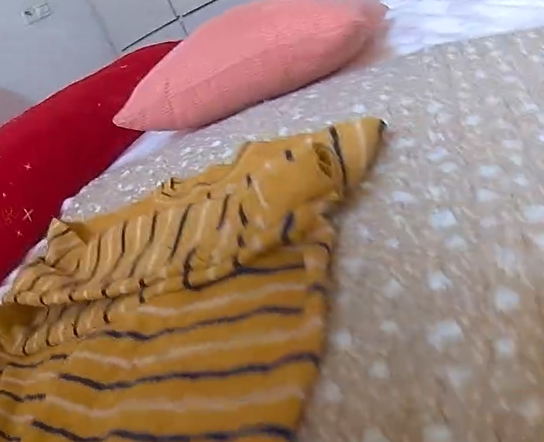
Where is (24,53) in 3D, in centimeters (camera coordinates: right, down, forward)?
(-127.9, -90.5, 209.3)

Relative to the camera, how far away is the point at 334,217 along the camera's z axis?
0.348 metres

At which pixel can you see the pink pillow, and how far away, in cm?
(259, 54), 70.6 cm

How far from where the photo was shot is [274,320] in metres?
0.268

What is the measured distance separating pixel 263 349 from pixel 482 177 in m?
0.192

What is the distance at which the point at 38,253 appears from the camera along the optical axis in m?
0.745

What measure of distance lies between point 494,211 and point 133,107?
67.8cm

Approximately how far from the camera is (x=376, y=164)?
39.7 centimetres

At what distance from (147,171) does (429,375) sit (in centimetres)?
62.0

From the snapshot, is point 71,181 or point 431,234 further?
point 71,181

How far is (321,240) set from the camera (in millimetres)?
309

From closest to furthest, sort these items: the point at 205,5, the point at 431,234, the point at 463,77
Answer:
1. the point at 431,234
2. the point at 463,77
3. the point at 205,5

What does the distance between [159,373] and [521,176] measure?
0.880 feet

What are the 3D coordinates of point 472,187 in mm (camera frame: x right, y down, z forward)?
(134, -27, 308)

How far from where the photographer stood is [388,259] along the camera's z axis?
284 millimetres

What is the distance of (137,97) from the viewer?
0.800 meters

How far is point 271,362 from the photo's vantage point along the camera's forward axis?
241 millimetres

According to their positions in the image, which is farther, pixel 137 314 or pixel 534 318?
pixel 137 314
